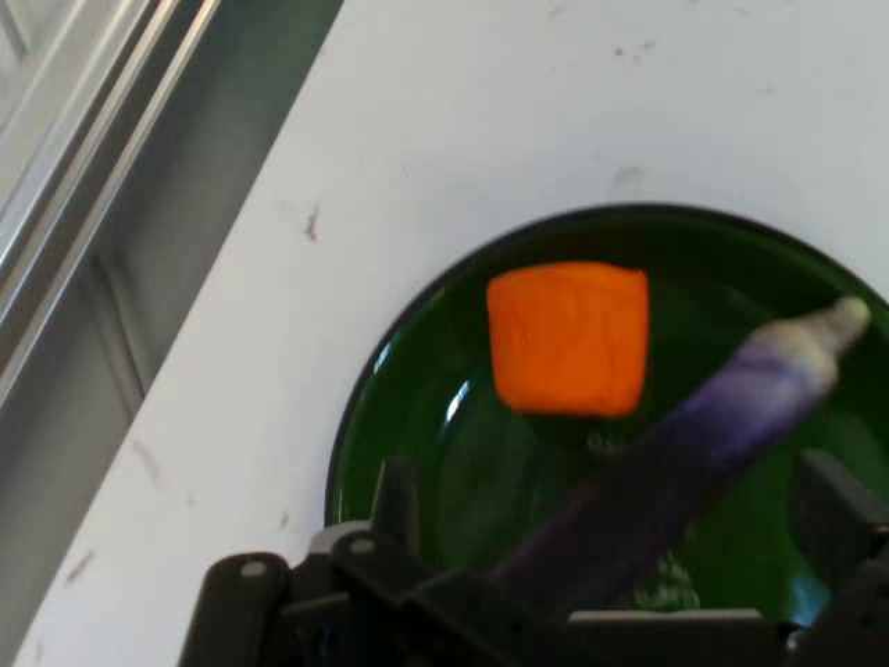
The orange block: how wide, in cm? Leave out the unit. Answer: 5.6
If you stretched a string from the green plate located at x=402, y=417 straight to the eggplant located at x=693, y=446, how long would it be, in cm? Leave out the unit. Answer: 11.7
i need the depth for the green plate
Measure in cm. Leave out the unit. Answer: 34.3
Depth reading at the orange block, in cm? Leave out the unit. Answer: 28.5
